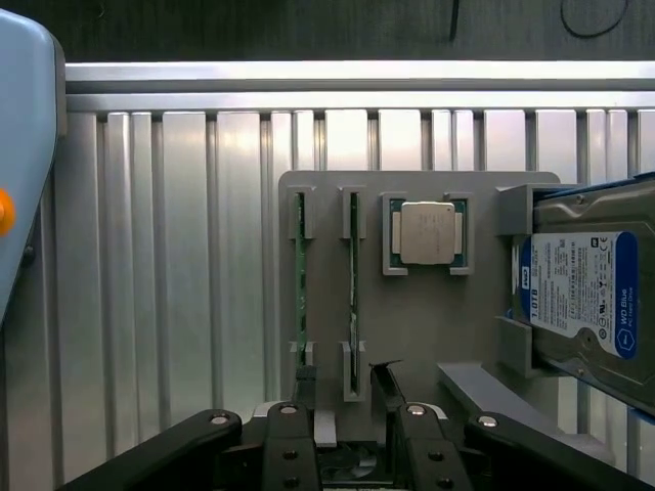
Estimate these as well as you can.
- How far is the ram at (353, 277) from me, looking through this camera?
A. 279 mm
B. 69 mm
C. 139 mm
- A
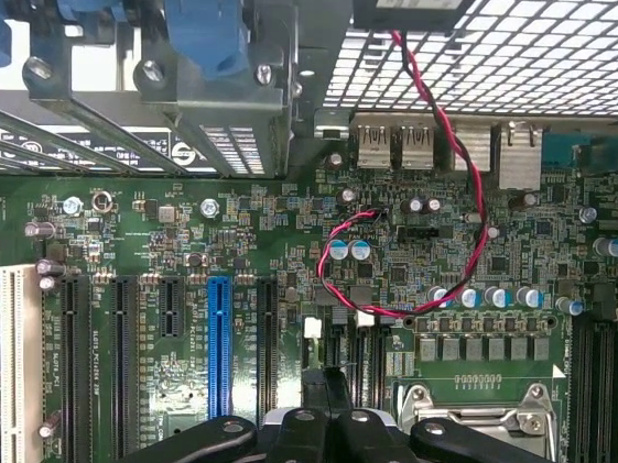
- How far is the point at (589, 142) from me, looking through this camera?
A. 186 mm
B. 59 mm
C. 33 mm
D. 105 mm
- A
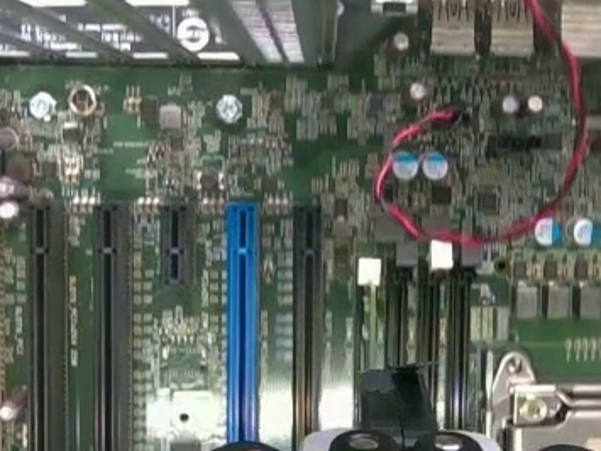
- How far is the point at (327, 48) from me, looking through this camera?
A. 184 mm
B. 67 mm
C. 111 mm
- A
